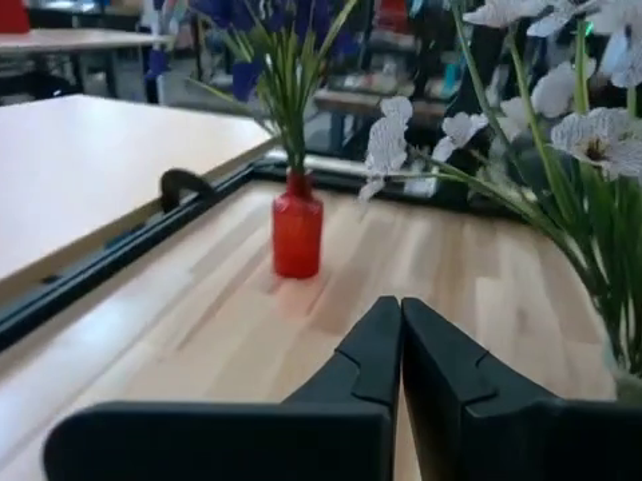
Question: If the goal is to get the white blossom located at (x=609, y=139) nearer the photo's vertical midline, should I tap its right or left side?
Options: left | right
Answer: right

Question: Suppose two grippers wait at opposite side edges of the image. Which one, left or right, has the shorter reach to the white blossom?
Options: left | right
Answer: right

